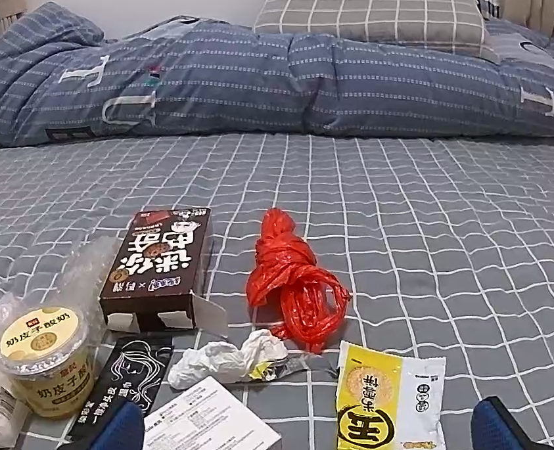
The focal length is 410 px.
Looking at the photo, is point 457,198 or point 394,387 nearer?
point 394,387

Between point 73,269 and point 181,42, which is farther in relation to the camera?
point 181,42

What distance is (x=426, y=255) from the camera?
0.452m

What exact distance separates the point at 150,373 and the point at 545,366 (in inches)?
14.05

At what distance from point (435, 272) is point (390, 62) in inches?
22.51

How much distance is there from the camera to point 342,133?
2.877ft

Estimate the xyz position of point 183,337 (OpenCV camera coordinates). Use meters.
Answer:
(-0.086, 0.100, 0.353)

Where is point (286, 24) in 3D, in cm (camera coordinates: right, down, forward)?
(1.4, -52.9, 97.3)

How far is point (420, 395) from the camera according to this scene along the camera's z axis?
27.6 cm

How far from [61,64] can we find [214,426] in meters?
1.093

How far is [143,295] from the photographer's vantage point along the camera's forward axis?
0.338m

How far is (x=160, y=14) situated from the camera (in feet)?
3.920

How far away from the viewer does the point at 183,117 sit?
2.901 feet

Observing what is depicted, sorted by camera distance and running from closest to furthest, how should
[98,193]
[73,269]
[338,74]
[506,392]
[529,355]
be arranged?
[506,392]
[529,355]
[73,269]
[98,193]
[338,74]

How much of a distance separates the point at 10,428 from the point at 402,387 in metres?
0.314

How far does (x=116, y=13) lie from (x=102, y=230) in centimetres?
102.4

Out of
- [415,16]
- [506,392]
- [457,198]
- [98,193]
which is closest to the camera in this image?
[506,392]

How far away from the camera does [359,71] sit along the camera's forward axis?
0.820 m

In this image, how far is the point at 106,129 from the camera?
0.935 m

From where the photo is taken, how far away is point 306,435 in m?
0.251

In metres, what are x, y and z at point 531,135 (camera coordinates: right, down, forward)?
(0.663, -0.265, 0.908)

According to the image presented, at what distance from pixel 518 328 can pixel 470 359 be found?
77mm
